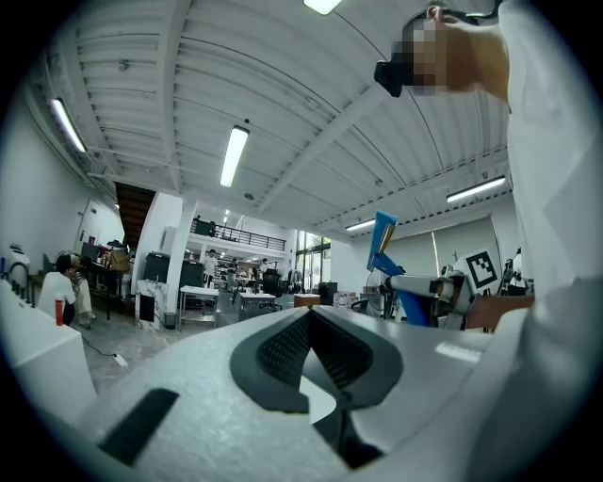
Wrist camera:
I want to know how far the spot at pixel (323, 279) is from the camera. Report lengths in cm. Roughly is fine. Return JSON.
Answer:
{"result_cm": 504}
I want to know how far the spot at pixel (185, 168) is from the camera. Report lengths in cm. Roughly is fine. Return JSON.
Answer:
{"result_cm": 193}
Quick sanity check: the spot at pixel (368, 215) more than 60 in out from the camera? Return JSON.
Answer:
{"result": true}
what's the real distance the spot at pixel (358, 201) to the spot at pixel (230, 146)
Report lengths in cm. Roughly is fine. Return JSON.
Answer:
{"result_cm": 269}
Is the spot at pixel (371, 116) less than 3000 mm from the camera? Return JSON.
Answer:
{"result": true}
